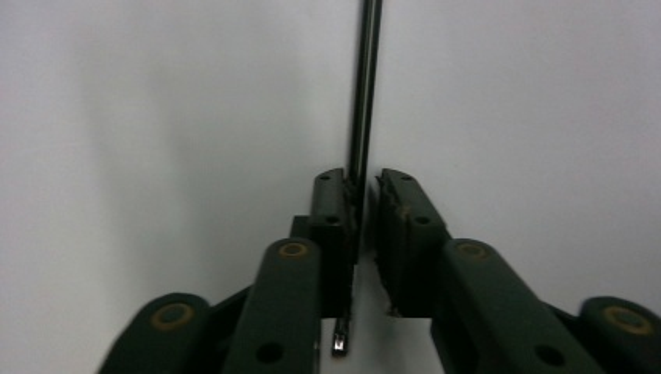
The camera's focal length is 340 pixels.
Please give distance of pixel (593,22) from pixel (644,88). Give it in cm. It's about 2.4 centimetres.
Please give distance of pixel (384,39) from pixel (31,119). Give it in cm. It's about 12.0 centimetres.
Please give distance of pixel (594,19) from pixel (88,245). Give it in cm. It's about 17.7 centimetres.
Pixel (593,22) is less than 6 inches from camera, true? Yes
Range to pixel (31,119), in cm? 11.4 centimetres from the camera.
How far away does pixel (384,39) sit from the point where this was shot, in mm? Roughly 102 millimetres.
